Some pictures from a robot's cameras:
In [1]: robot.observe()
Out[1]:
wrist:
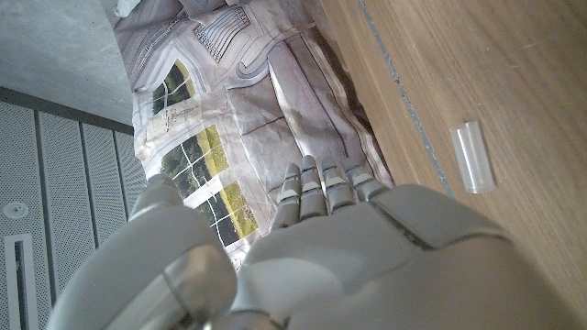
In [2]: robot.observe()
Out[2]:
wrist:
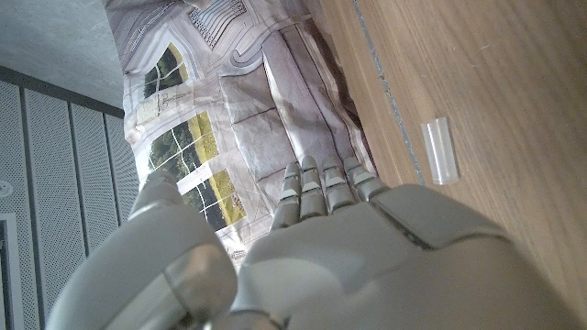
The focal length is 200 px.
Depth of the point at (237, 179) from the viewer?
Around 61.4 centimetres.
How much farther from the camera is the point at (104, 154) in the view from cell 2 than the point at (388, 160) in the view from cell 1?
80.9 centimetres.
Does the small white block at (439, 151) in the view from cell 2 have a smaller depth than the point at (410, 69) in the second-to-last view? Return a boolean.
True
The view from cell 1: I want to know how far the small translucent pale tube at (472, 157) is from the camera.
Around 19.7 centimetres.
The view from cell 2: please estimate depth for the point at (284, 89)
Around 63.7 centimetres.
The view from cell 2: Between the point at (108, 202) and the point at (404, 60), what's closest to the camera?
The point at (404, 60).
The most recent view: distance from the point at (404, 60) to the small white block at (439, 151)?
Around 11.5 centimetres.
